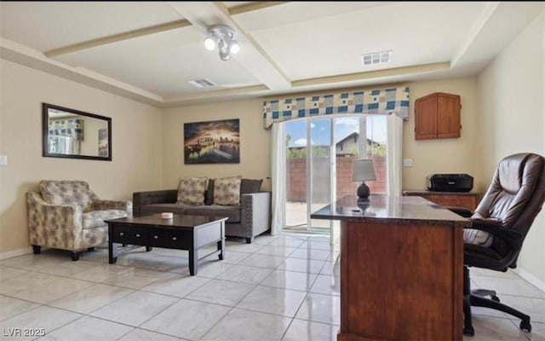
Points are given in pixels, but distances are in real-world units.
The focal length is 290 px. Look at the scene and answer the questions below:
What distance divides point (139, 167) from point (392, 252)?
4632 millimetres

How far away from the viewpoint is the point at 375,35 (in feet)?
9.13

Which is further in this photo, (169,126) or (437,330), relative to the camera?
(169,126)

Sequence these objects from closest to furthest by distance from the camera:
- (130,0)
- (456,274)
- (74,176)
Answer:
(130,0) → (456,274) → (74,176)

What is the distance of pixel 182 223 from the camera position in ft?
9.63

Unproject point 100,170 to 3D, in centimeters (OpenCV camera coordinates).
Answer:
(-258, -1, 432)

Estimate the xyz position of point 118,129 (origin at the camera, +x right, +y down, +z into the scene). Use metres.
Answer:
(-2.47, -0.66, 4.64)

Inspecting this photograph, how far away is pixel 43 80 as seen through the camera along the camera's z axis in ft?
11.8

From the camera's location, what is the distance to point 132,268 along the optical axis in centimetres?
288

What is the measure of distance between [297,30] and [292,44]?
1.02 ft

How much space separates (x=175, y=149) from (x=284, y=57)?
9.96 feet

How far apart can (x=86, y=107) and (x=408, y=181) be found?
4.69 meters

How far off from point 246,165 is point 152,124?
77.5 inches

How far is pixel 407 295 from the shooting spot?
58.9 inches

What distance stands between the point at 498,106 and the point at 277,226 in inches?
124

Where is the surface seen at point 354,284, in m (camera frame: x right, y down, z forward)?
(0.44, 0.62, 1.57)

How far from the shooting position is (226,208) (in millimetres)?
4082

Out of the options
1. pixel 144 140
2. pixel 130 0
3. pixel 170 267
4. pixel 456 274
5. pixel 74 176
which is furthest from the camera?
pixel 144 140

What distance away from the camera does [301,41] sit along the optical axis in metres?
2.93

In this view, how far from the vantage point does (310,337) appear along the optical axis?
1.70m

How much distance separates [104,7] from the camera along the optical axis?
0.69m

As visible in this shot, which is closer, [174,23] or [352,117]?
[174,23]
